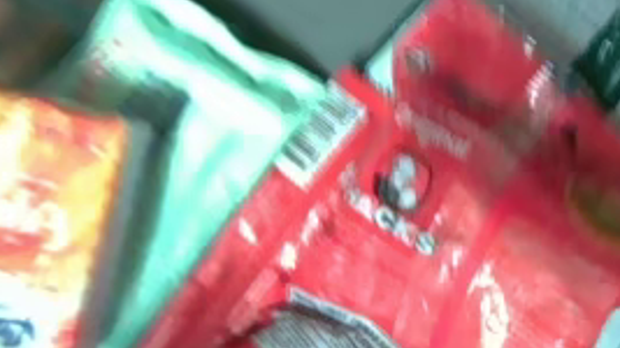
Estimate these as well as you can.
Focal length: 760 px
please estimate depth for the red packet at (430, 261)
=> The camera is 9.1in from the red packet at (430, 261).
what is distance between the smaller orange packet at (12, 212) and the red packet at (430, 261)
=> It comes to 4.7in.
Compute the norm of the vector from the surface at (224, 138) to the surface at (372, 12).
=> Just about 2.5in.
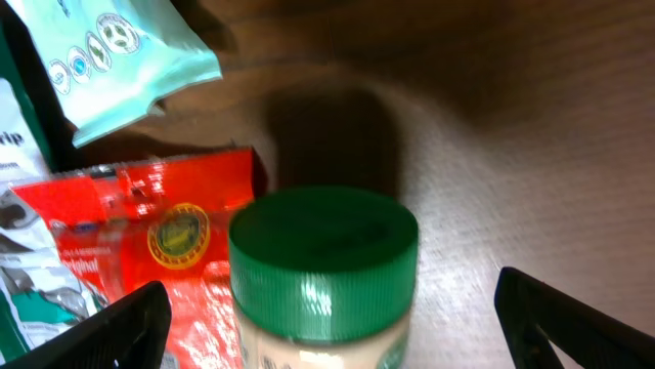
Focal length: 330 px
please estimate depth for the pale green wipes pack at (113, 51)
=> The camera is 4.6in from the pale green wipes pack at (113, 51).
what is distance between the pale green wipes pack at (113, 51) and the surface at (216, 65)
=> It comes to 1.4in.
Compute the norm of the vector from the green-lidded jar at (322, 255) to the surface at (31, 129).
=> Just about 6.1in.
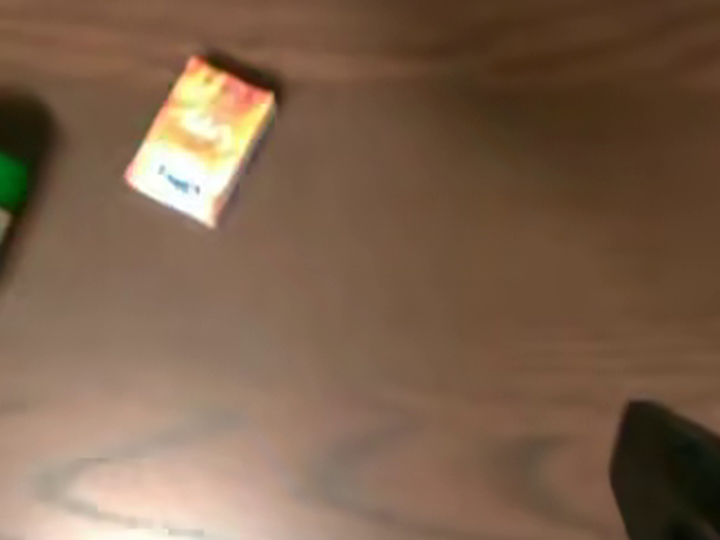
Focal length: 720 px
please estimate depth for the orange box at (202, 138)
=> The camera is 14.0in from the orange box at (202, 138).
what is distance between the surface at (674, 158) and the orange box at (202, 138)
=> It comes to 9.6in.
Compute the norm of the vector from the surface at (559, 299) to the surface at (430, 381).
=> Just about 3.0in.
